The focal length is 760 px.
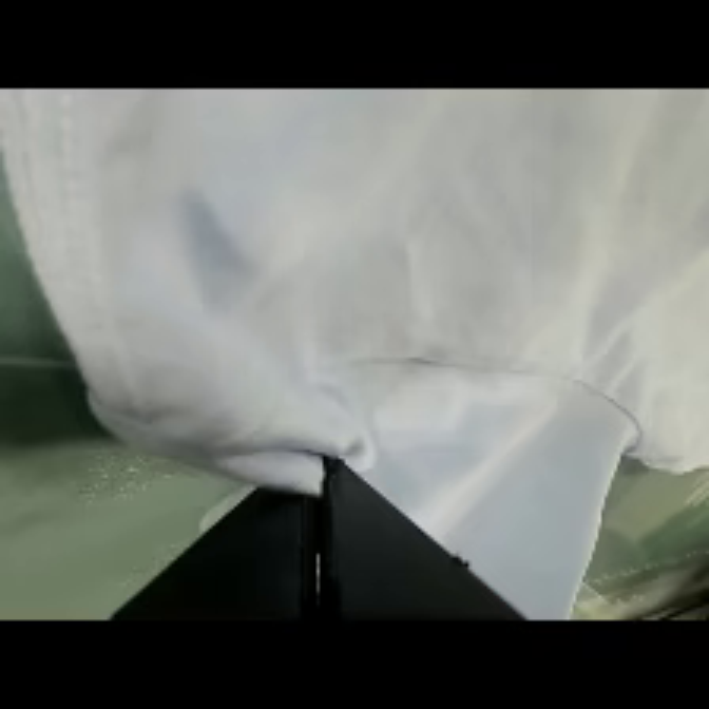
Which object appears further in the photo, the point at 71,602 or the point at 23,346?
the point at 71,602

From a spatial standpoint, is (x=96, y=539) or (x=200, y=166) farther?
(x=96, y=539)

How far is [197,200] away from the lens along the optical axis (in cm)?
11.9

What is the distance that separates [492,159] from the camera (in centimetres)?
15.4

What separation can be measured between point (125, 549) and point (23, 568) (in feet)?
0.071

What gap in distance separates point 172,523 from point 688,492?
31.4 cm

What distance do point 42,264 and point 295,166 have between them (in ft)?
0.144

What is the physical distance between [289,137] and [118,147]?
29 mm

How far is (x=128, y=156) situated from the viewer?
0.109 meters

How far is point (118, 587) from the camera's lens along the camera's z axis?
174mm

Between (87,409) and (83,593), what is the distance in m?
0.055

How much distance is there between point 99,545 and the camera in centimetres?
16.2

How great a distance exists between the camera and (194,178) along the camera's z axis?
117 millimetres

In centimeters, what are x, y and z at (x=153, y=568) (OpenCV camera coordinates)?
(-4.1, 4.7, 17.7)

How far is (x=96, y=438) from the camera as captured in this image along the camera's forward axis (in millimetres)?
141

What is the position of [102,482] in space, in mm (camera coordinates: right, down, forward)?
(-45, 23, 150)

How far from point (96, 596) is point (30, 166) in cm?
10.6

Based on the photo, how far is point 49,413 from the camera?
13.2 cm

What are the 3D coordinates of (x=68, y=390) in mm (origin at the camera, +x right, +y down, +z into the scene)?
(-45, 4, 131)

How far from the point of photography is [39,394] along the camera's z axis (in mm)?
128

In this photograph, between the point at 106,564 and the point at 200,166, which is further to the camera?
the point at 106,564
